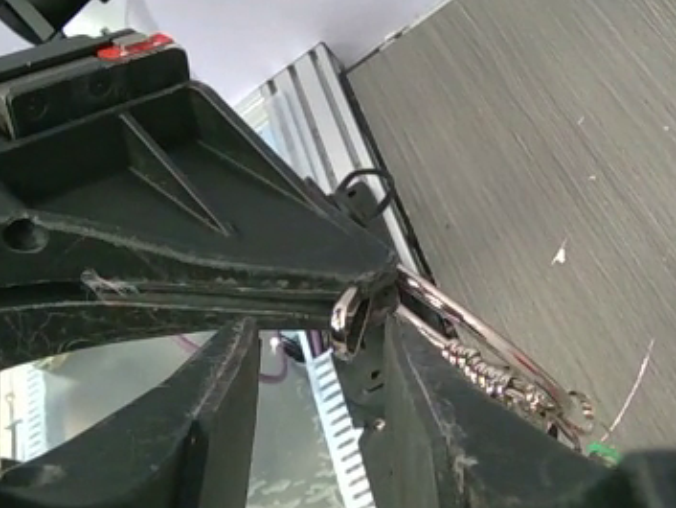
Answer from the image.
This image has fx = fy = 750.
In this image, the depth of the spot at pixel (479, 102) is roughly 69 centimeters.
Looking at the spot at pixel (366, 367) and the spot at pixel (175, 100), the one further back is the spot at pixel (366, 367).
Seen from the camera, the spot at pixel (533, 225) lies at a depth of 61 centimeters.
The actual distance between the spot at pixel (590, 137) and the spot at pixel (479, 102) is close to 12 centimeters.
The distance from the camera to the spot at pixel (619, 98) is 61 centimeters.
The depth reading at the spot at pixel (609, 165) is 59 centimeters.
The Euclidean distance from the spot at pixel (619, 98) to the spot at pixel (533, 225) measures 13 centimeters.
